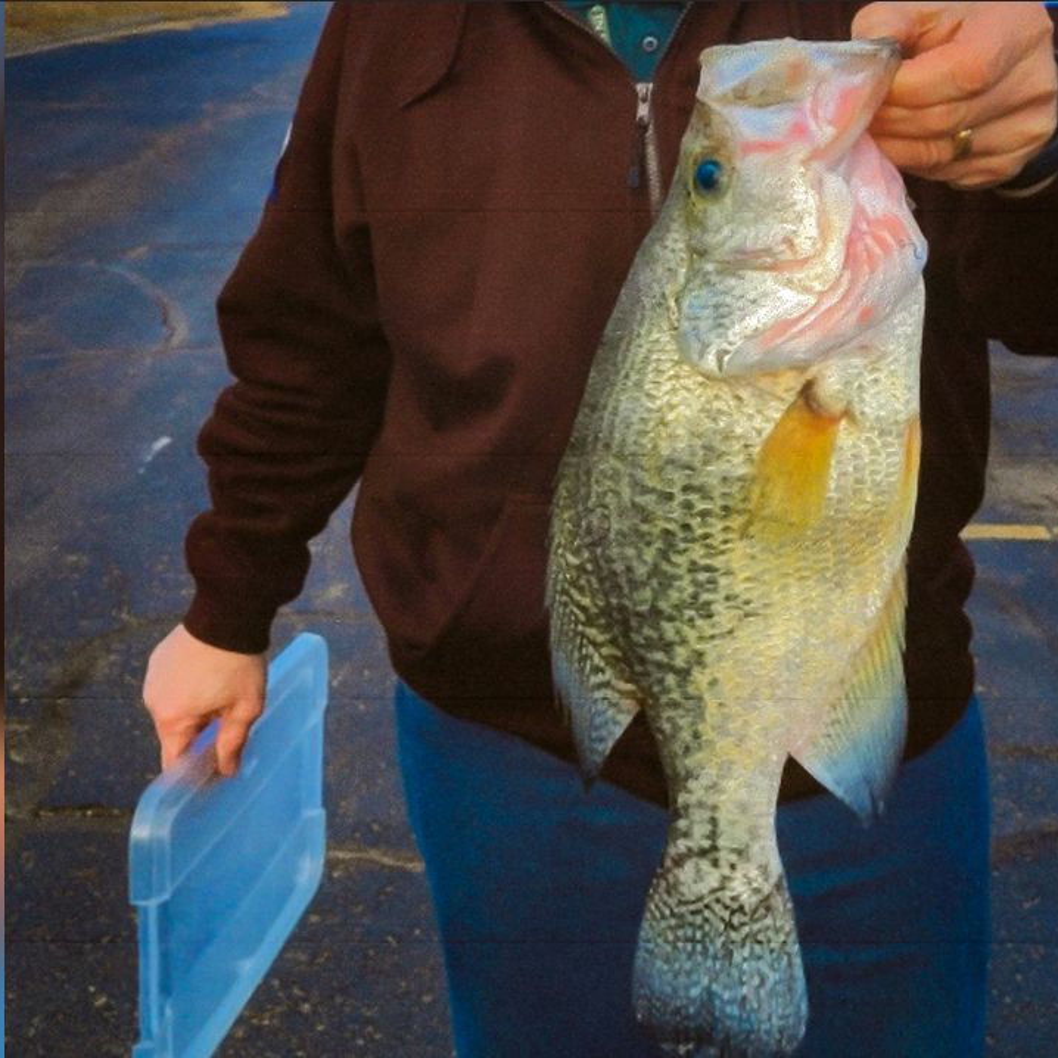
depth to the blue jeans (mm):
1174
